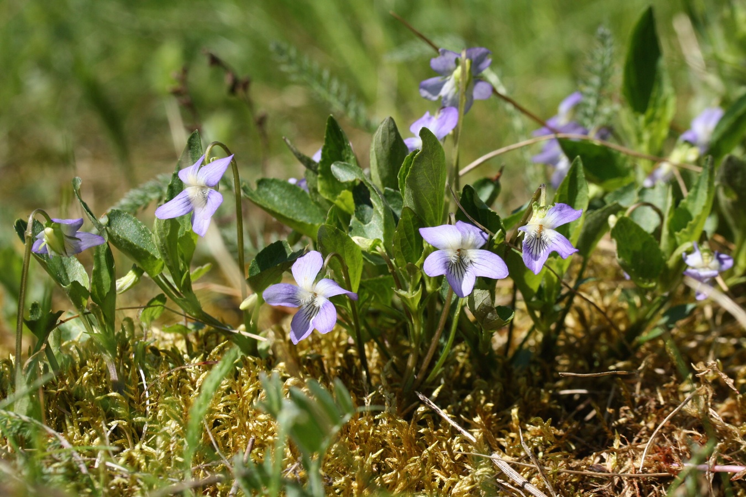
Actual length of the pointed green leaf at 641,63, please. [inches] 1.3
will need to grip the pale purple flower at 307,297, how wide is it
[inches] 0.8
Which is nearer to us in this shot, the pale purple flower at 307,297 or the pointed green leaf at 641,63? pale purple flower
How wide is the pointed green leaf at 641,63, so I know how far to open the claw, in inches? 0.4
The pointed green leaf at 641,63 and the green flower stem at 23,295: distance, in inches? 7.7
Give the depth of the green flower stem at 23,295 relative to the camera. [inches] 8.1
